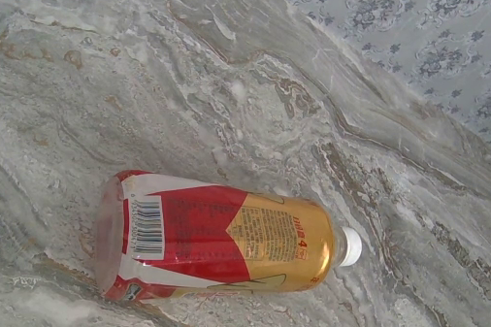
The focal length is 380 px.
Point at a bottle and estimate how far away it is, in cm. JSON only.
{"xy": [178, 237], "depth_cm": 19.0}
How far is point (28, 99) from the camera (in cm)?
25.0
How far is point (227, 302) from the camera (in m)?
0.265
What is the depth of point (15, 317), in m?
0.204
